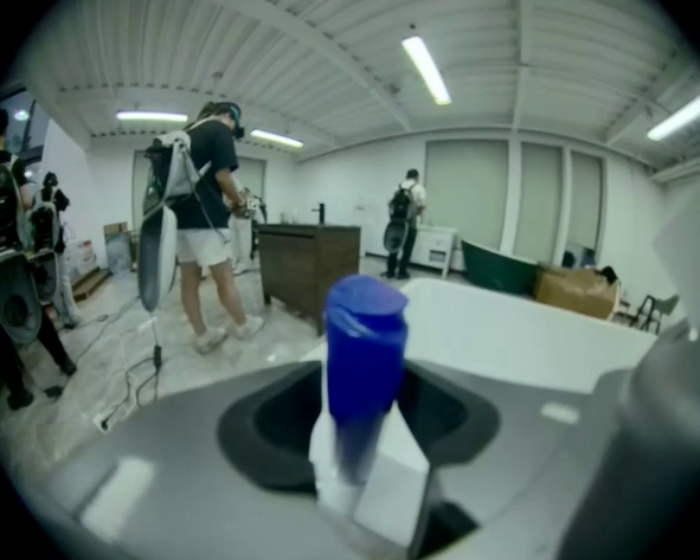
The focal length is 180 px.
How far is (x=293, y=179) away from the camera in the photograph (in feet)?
16.096

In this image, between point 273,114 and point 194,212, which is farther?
point 273,114

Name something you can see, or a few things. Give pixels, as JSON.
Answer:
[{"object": "bottle", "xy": [363, 361]}]

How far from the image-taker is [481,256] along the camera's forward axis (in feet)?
7.188

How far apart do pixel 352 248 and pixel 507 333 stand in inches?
40.75

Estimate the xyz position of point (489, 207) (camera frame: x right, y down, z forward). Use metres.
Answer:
(2.436, -1.252, 2.478)

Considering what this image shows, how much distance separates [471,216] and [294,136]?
4.293 meters

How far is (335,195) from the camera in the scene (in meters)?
4.311

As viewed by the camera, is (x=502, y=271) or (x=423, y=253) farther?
(x=423, y=253)

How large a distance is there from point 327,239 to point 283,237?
0.348 metres

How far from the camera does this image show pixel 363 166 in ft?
12.139

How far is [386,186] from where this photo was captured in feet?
11.493

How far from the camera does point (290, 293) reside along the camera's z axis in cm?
125.7

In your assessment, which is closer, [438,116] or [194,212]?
[194,212]

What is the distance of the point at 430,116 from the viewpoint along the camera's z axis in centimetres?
231.3

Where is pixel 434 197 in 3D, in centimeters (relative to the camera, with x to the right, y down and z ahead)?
(161.8, -160.1, 303.9)

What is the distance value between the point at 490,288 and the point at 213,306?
354.5 centimetres

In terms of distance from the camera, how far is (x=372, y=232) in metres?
3.942
